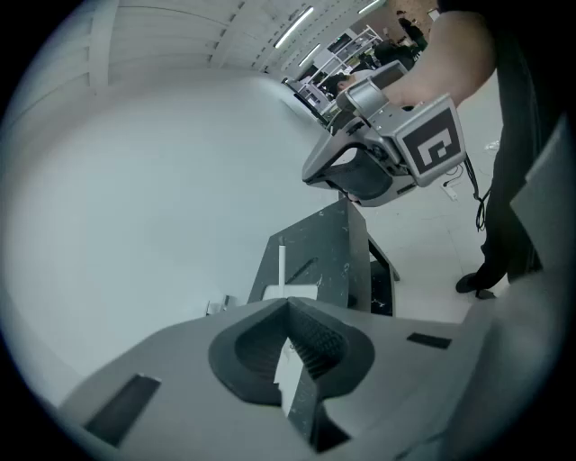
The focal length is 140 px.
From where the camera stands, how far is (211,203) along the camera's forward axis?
68.9 cm

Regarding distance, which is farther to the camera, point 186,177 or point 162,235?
point 186,177

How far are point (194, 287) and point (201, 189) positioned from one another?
0.517m

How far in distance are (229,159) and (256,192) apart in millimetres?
295

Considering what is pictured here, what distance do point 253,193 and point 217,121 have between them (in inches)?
27.19

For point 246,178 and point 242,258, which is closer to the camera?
point 242,258

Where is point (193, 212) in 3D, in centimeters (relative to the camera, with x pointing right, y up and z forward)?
(-49.7, 9.0, 61.6)

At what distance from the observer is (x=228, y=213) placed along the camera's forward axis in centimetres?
73.6

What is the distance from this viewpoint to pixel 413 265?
0.816m

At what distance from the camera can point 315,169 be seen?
16.3 cm

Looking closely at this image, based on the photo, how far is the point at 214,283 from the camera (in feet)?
1.966

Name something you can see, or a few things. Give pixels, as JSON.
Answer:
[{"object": "brush", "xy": [281, 259]}]

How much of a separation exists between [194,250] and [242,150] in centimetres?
77.6

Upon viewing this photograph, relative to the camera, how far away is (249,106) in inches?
44.33

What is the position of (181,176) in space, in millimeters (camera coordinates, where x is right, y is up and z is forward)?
(-596, 300, 606)

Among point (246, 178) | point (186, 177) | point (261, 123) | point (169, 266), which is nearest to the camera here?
point (169, 266)

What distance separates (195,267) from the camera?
56.4cm

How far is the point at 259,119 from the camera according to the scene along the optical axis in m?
1.153
